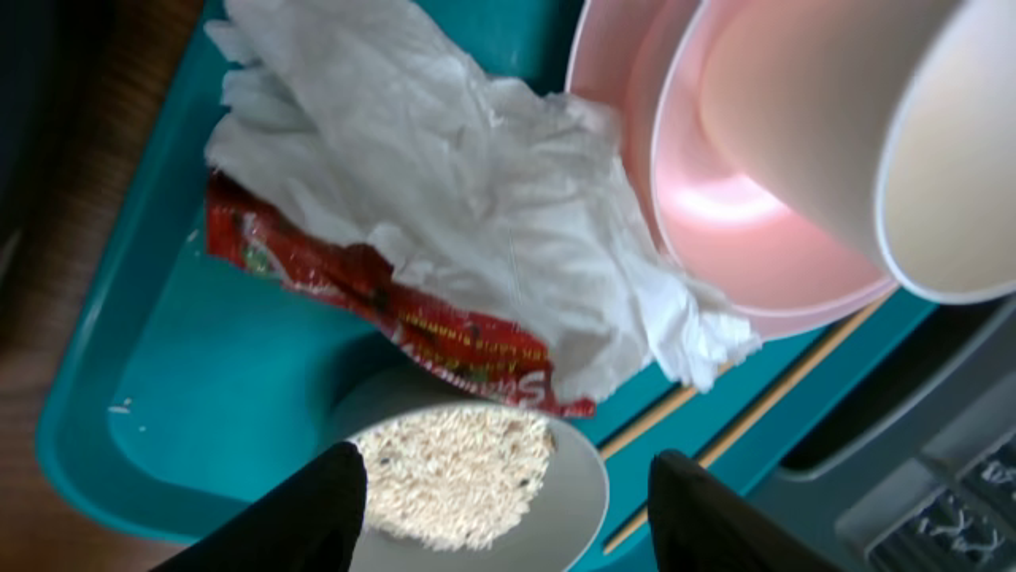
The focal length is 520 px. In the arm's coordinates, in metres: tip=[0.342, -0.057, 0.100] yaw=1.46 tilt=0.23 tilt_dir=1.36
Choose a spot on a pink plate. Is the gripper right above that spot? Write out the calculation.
Pink plate: pixel (796, 278)
Where the gripper would land: (457, 308)
Offset right in the picture: about 0.117 m
Offset up in the picture: about -0.004 m
Picture right, in the arm's axes = (cos(yaw), sin(yaw)) = (cos(1.46), sin(1.46)) = (0.111, 0.994)
Picture up, in the arm's axes = (-sin(yaw), cos(yaw)) = (-0.994, 0.111)
Move = offset right * picture right + offset up * picture up = 0.117 * (0.111, 0.994) + (-0.004) * (-0.994, 0.111) = (0.017, 0.116) m
New position = tip + move = (0.342, -0.057) + (0.017, 0.116) = (0.359, 0.059) m
Length of the move = sqrt(0.017^2 + 0.116^2) = 0.117 m
Lined up (within 0.02 m)? 0.117 >= 0.02, so no
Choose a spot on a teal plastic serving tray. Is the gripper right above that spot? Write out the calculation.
Teal plastic serving tray: pixel (213, 363)
Where the gripper would land: (457, 308)
Offset right in the picture: about -0.085 m
Offset up in the picture: about -0.038 m
Picture right, in the arm's axes = (cos(yaw), sin(yaw)) = (cos(1.46), sin(1.46)) = (0.111, 0.994)
Picture up, in the arm's axes = (-sin(yaw), cos(yaw)) = (-0.994, 0.111)
Move = offset right * picture right + offset up * picture up = -0.085 * (0.111, 0.994) + (-0.038) * (-0.994, 0.111) = (0.028, -0.089) m
New position = tip + move = (0.342, -0.057) + (0.028, -0.089) = (0.370, -0.146) m
Length of the move = sqrt(0.028^2 + (-0.089)^2) = 0.093 m
Lined up (within 0.02 m)? 0.093 >= 0.02, so no
